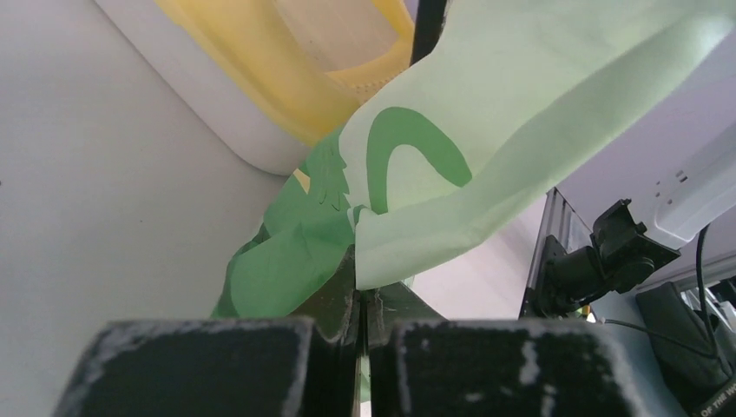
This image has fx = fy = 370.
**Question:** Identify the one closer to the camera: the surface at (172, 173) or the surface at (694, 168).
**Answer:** The surface at (172, 173), it seems.

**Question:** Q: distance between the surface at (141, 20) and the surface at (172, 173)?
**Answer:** 11.0 centimeters or so.

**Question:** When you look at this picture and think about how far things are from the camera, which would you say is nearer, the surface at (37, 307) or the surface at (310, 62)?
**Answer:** Pretty sure it's the surface at (37, 307).

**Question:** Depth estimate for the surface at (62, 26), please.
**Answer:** Approximately 26.1 centimeters.

